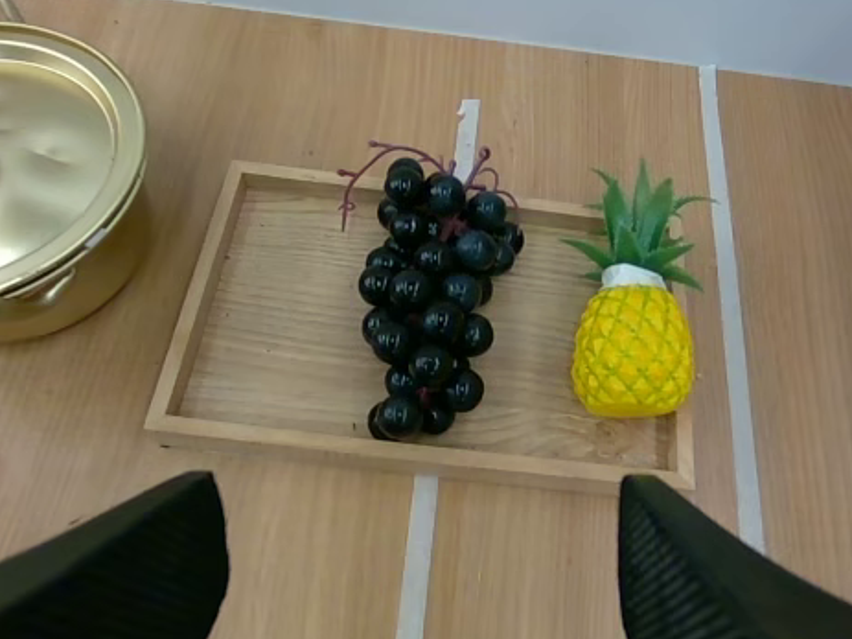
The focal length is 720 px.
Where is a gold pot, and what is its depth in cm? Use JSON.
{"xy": [28, 218], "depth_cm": 31.8}
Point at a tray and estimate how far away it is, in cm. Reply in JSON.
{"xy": [269, 371], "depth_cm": 36.2}
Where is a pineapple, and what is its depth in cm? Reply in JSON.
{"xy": [633, 341], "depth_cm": 32.7}
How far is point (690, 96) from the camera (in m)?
0.491
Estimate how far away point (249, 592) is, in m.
0.322
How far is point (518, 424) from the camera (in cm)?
36.3
